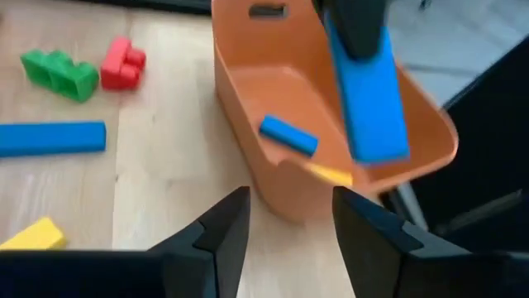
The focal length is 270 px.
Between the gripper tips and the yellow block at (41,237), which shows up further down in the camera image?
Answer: the yellow block at (41,237)
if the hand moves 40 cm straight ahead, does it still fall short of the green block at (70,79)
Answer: no
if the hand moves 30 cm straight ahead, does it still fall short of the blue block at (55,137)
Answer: no
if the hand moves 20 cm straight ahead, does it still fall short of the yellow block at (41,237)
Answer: no
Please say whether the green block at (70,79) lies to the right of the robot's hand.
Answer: no
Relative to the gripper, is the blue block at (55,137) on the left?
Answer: yes
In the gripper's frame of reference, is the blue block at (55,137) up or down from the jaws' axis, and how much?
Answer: down 2.3 cm
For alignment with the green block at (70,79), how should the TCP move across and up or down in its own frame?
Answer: left 21.8 cm, up 2.7 cm
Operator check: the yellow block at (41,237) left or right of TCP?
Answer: left
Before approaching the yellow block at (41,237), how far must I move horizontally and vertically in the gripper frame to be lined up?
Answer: left 18.7 cm, down 8.1 cm
